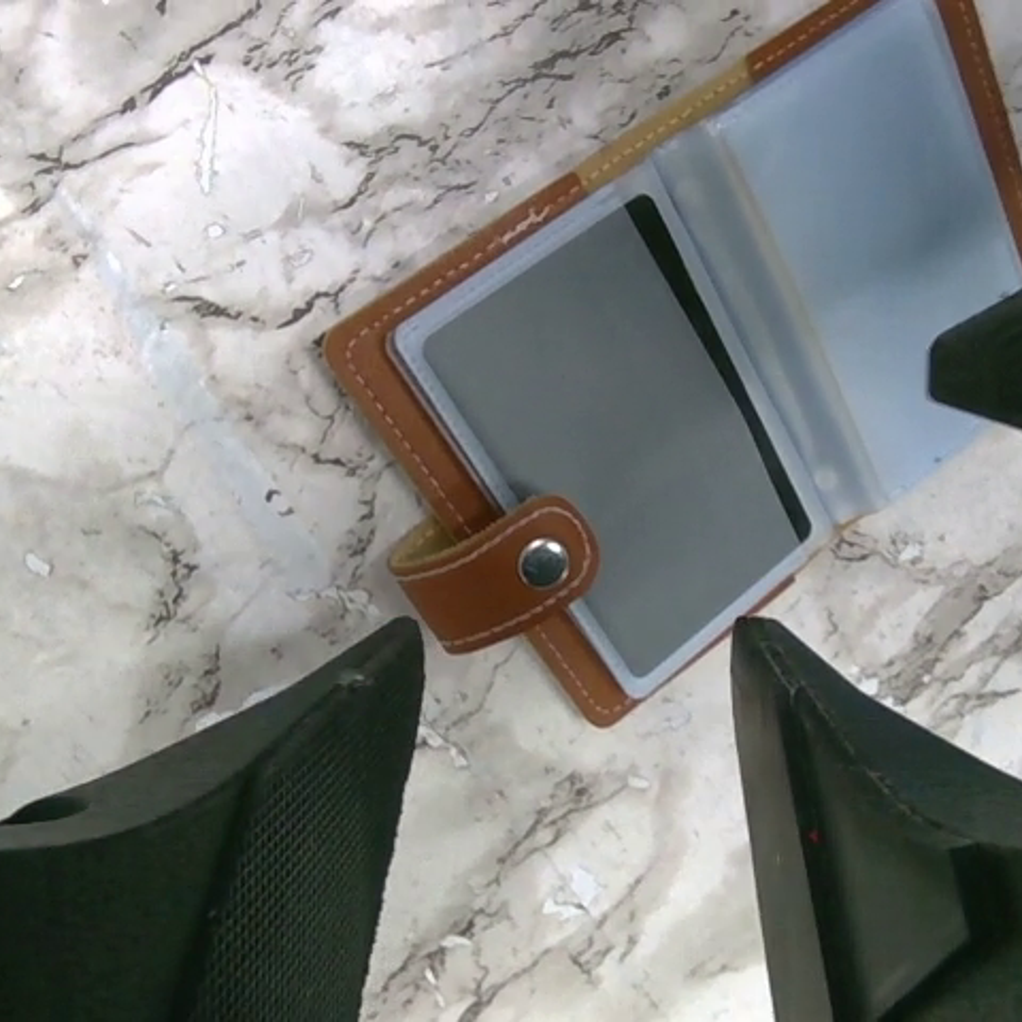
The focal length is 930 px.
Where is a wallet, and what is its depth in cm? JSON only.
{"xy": [635, 382], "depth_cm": 18.2}
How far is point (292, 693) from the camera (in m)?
0.109
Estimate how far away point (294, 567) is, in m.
0.175
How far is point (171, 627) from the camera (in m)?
0.169
